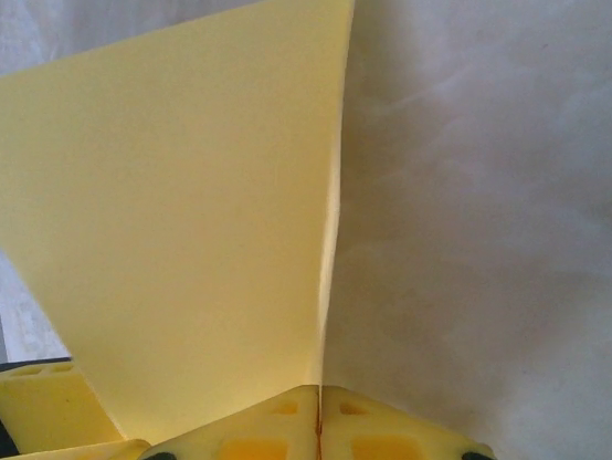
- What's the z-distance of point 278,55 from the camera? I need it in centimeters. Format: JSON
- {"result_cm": 10.1}
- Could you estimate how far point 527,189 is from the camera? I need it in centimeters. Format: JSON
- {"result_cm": 7.3}
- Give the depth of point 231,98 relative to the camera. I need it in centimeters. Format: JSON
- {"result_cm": 10.6}
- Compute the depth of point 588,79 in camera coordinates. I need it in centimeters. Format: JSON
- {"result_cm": 6.4}
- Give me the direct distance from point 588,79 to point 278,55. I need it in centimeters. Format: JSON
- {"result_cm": 6.4}
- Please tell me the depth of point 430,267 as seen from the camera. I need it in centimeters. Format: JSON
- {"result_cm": 8.8}
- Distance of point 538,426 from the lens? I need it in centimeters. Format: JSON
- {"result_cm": 7.6}
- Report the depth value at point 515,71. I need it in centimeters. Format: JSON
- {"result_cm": 7.2}
